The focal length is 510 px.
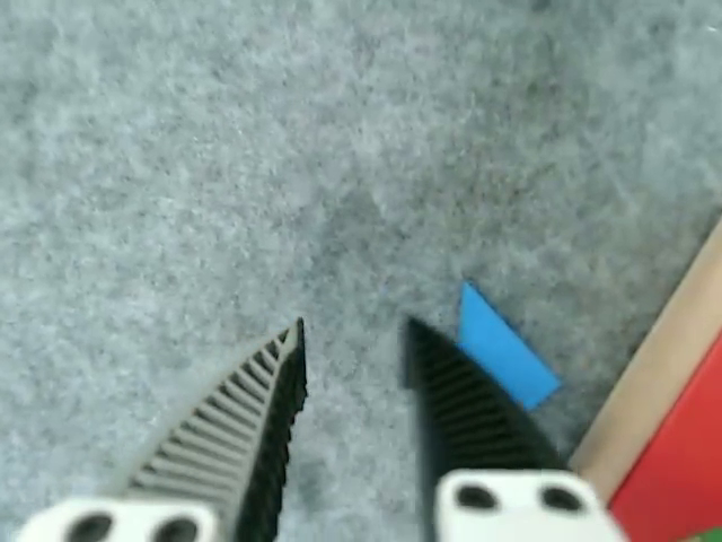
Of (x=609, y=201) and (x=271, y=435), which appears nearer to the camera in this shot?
(x=271, y=435)

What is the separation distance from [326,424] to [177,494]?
2.56 inches

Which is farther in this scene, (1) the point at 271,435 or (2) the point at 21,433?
(2) the point at 21,433

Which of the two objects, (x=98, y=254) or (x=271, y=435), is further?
(x=98, y=254)

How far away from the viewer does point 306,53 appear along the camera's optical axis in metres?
0.126

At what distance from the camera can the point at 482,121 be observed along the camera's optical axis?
0.128 meters

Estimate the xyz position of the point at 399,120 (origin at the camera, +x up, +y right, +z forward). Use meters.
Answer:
(0.038, 0.010, 0.128)

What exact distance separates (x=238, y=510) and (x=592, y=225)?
10.6 centimetres

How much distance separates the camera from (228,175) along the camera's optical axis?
13.0 cm

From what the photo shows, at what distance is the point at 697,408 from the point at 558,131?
77 mm

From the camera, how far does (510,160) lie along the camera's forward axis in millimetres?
129

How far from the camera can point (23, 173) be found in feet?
0.428

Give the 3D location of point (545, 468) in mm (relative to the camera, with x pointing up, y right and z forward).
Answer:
(-31, 29, 81)

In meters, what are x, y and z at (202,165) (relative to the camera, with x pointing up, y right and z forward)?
(0.027, -0.040, 0.130)

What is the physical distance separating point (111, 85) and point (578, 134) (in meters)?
0.117

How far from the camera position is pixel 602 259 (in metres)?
0.131

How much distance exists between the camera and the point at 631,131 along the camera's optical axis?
12.7 centimetres

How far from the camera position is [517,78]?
0.414 feet

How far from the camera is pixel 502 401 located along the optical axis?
0.316ft

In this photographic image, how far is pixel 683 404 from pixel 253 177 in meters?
0.121

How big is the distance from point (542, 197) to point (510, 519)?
0.084m
